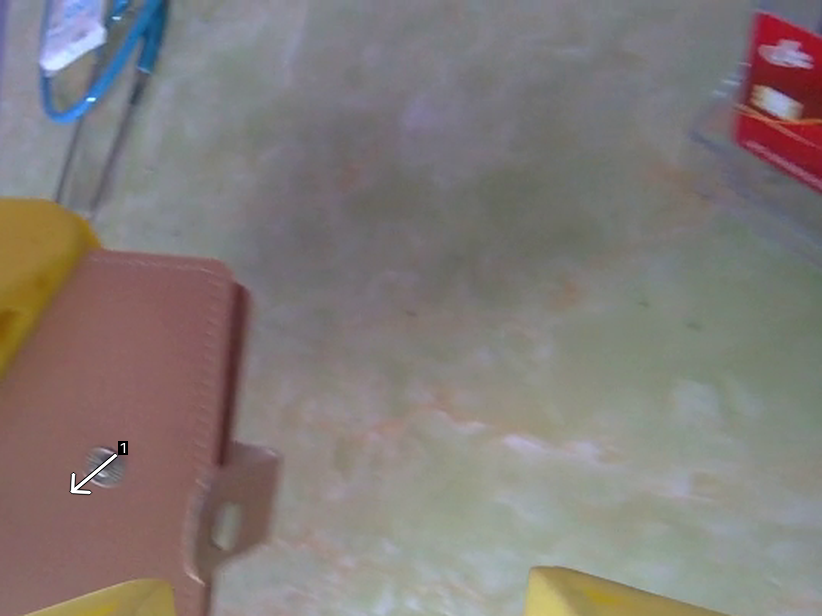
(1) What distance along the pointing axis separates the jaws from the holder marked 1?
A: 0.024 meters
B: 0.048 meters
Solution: B
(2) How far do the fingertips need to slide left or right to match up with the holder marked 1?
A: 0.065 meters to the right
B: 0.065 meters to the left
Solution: B
